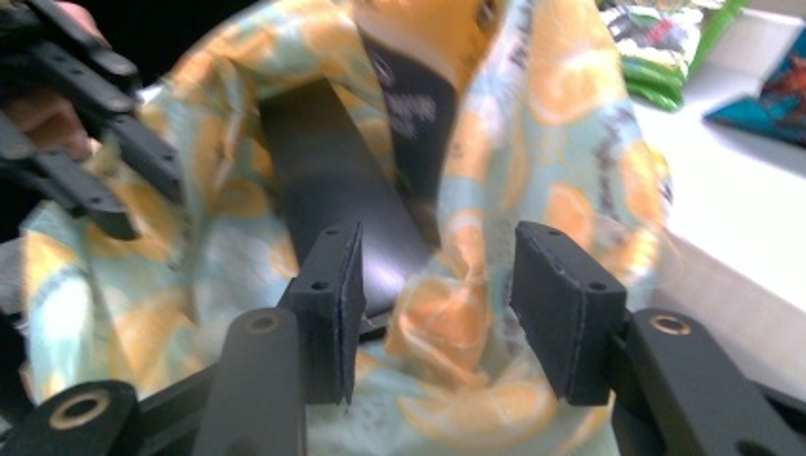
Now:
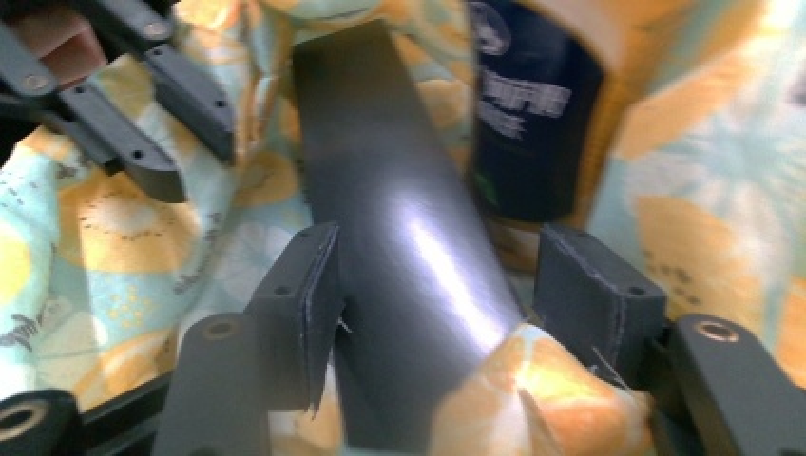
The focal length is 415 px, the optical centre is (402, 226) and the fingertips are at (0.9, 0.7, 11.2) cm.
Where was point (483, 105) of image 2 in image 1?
[393, 120]
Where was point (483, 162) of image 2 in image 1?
[399, 160]
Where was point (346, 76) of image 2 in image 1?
[300, 115]
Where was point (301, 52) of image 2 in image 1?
[266, 105]
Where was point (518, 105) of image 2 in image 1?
[409, 116]
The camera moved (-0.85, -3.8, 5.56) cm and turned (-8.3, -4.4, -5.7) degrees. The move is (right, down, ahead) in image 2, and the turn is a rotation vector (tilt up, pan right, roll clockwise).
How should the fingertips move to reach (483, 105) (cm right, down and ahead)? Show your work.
In image 1: (393, 120)
Lens distortion: small
Without the rotation = (393, 120) rotated by (8.3, 4.4, 5.7) degrees = (439, 54)
Parallax in y = 54 − 105 = -51 px
Pixels from centre = 54 − 226 = -172 px
Depth = (focal length × move down − pixels from centre × move ahead) / parallax = (415 × (-3.8) − (-172) × 5.56) / (-51) = (-1577 − (-956.32)) / (-51) = -620.68 / (-51) = 12.2 cm
Right of the camera = (x − centre x) × depth / focal length = (483 − 402) × 12.2 / 415 = 2.4 cm
Down from the camera = (y − centre y) × depth / focal length = (105 − 226) × 12.2 / 415 = -3.6 cm
Offset = (right, down, depth) − fingertips = (2.4, -3.6, 12.2) − (0.9, 0.7, 11.2) = (1.5, -4.3, 1.0) cm
Between the fingers? no
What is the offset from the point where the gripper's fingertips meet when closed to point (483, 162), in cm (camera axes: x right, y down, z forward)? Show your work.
In image 1: (399, 160)
Lens distortion: small
Without the rotation = (399, 160) rotated by (8.3, 4.4, 5.7) degrees = (441, 98)
Parallax in y = 98 − 162 = -64 px
Pixels from centre = 98 − 226 = -128 px
Depth = (focal length × move down − pixels from centre × move ahead) / parallax = (415 × (-3.8) − (-128) × 5.56) / (-64) = (-1577 − (-711.68)) / (-64) = -865.32 / (-64) = 13.5 cm
Right of the camera = (x − centre x) × depth / focal length = (483 − 402) × 13.5 / 415 = 2.6 cm
Down from the camera = (y − centre y) × depth / focal length = (162 − 226) × 13.5 / 415 = -2.1 cm
Offset = (right, down, depth) − fingertips = (2.6, -2.1, 13.5) − (0.9, 0.7, 11.2) = (1.7, -2.8, 2.3) cm
Between the fingers? no
